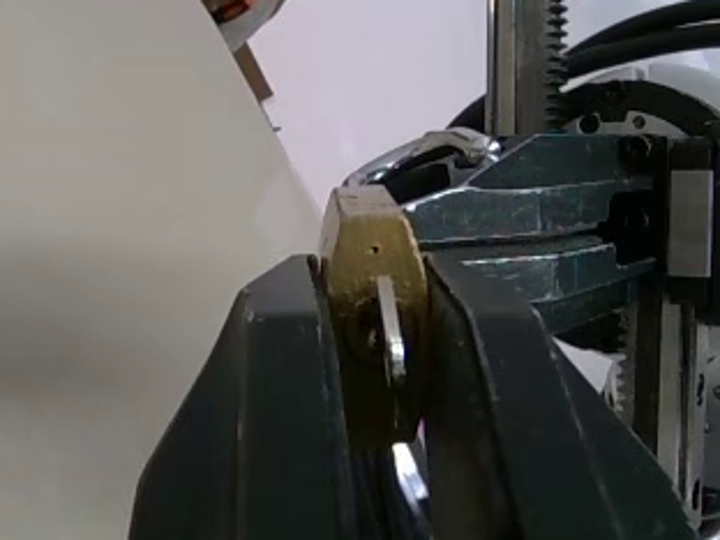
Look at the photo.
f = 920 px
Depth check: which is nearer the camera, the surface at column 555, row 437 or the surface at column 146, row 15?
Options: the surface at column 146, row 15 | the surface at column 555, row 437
the surface at column 555, row 437

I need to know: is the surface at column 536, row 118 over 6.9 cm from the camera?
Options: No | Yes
Yes

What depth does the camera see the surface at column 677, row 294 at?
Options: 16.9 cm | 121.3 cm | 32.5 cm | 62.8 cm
16.9 cm

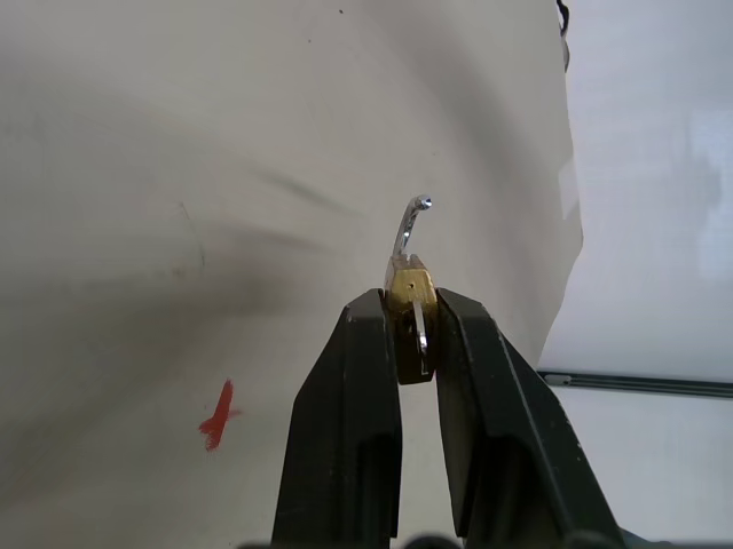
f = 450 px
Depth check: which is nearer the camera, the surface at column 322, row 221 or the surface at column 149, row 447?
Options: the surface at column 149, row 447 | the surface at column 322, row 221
the surface at column 149, row 447

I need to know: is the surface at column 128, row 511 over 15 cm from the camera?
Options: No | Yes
No

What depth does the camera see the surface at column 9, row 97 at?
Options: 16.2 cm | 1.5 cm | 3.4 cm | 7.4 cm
7.4 cm

